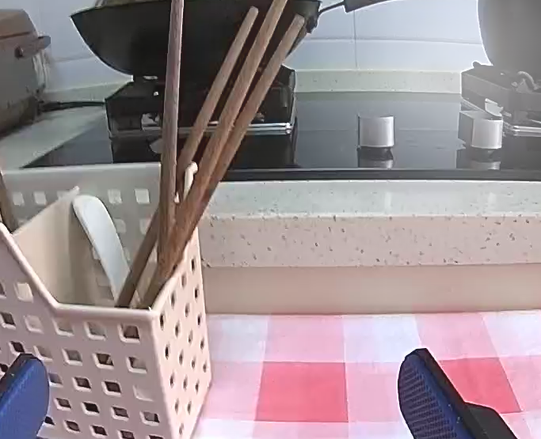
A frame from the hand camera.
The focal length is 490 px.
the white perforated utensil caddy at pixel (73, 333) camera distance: 20.8cm.
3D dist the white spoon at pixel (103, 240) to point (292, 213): 12.8cm.
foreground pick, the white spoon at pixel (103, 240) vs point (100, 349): Point (100, 349).
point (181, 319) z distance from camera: 24.0cm.
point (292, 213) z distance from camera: 32.4cm.
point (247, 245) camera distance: 33.1cm.
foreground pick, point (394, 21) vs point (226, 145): Point (226, 145).
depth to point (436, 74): 83.7cm.
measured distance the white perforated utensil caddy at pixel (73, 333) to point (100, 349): 1.5cm.
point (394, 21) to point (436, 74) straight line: 12.3cm.
